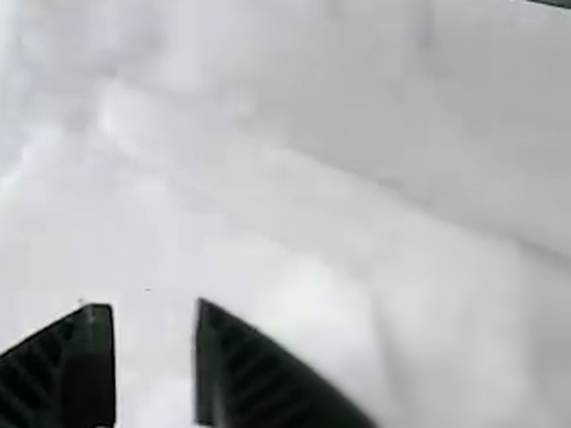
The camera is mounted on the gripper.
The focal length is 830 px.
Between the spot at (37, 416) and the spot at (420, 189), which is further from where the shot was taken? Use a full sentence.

Of the pair the spot at (420, 189) and the spot at (37, 416), the one farther out is the spot at (420, 189).

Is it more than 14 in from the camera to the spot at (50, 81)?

No.

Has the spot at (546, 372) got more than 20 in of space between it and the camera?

No.

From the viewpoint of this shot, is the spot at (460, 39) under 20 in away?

Yes.

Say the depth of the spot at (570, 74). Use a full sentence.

The spot at (570, 74) is at a depth of 8.8 in.

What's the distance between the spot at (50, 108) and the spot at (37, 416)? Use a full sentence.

The segment joining the spot at (50, 108) and the spot at (37, 416) has a length of 4.5 in.

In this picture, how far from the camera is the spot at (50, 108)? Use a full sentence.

The distance between the lens and the spot at (50, 108) is 7.8 in.

